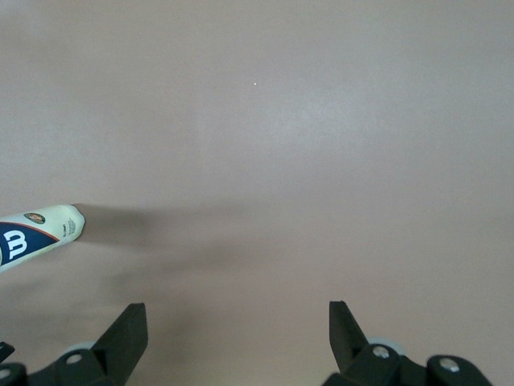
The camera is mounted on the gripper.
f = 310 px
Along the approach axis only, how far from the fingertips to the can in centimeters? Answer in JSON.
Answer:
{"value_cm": 30.0}
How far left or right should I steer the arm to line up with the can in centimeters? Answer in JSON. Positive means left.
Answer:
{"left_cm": 32.0}
